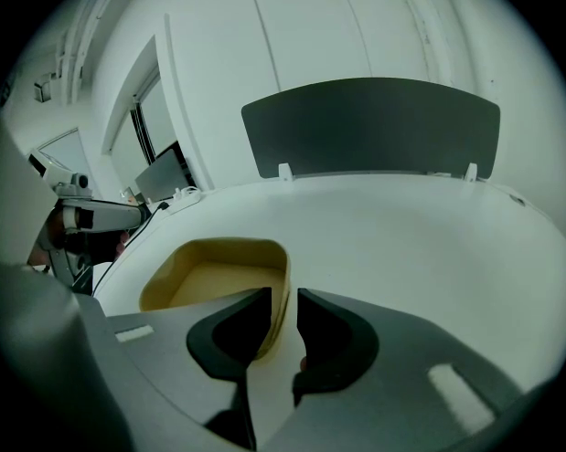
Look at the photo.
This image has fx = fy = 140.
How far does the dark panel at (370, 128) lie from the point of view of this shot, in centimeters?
Approximately 26.0 centimeters.

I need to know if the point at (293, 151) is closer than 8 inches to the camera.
nope

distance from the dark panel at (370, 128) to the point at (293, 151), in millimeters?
roughly 212 millimeters

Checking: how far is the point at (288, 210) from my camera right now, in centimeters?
Roughly 27.8 centimeters from the viewpoint.

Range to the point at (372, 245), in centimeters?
I'd estimate 16.3 centimeters.

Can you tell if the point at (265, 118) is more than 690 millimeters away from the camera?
nope

